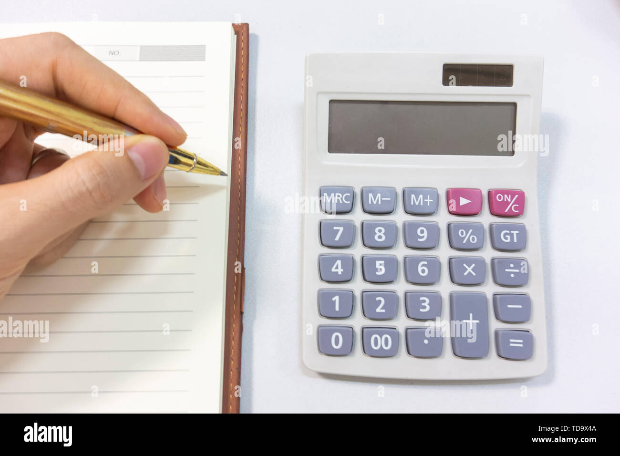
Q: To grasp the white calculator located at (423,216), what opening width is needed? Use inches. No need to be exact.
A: 4 in
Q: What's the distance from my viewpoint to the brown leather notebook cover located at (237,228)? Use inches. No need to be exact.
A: 9 in
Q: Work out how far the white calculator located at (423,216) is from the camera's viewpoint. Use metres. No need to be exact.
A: 0.22 m
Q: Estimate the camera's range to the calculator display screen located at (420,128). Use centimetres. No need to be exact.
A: 22 cm
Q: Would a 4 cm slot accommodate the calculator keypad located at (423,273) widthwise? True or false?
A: False
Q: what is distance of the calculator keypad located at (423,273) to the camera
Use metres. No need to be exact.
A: 0.21 m
